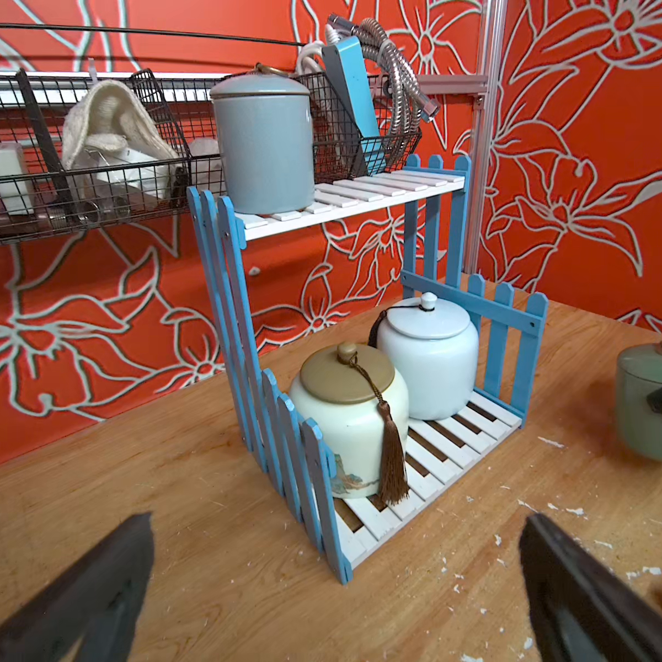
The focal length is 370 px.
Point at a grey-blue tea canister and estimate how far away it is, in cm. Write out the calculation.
Pixel: (263, 149)
Edges: (220, 149), (312, 133)
Span in the image = √((312 - 220)² + (149 - 133)²) = 93 px
Actual span ≈ 7.3 cm
Depth = focal length · actual span / span in the image = 370 · 7.3 / 93 = 29.0 cm
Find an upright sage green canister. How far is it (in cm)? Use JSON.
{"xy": [660, 436], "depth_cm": 36.1}
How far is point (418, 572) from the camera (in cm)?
32.6
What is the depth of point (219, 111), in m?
0.277
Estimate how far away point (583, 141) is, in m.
0.713
